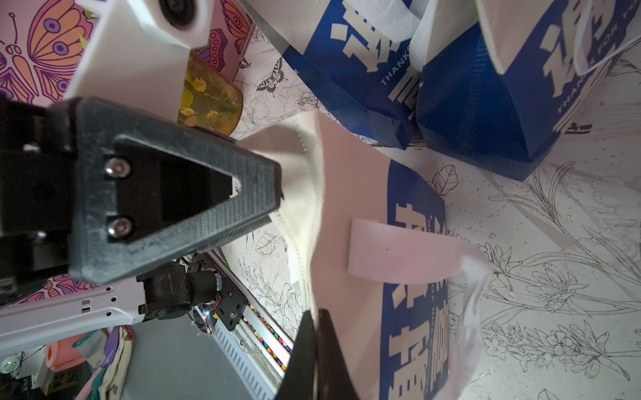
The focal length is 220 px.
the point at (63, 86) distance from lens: 0.436 m
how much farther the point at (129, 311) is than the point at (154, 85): 0.232 m
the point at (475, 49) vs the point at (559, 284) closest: the point at (475, 49)
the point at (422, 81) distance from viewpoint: 0.181 m
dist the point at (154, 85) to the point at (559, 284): 0.391 m
